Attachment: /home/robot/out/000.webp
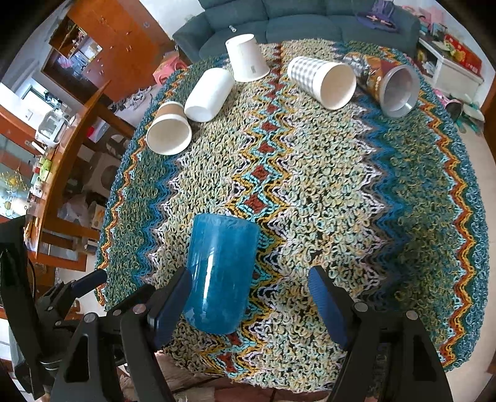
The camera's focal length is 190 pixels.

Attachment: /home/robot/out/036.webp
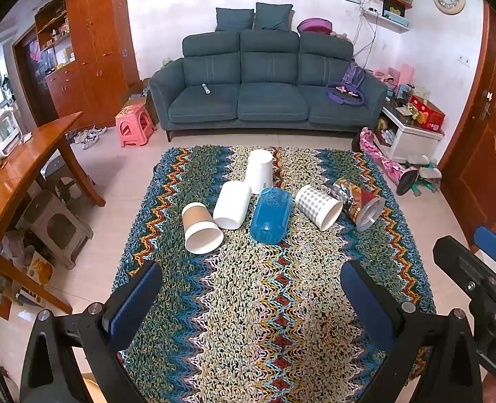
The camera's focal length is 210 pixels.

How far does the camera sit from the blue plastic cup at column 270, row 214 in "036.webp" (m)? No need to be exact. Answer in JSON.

{"answer_m": 0.40}

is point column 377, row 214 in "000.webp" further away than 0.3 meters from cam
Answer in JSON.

{"answer": false}

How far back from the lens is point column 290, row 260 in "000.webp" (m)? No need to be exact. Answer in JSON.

{"answer_m": 0.18}

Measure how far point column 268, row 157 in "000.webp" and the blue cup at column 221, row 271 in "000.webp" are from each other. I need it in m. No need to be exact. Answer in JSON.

{"answer_m": 0.15}

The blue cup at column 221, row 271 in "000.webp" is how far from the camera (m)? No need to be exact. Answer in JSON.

{"answer_m": 0.14}

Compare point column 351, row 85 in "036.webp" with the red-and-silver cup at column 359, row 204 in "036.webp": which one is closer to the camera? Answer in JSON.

{"answer": "red-and-silver cup at column 359, row 204 in \"036.webp\""}

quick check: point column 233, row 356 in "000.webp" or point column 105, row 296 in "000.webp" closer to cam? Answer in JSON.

{"answer": "point column 233, row 356 in \"000.webp\""}

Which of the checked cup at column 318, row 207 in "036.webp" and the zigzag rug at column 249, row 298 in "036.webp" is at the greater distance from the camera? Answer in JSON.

{"answer": "checked cup"}

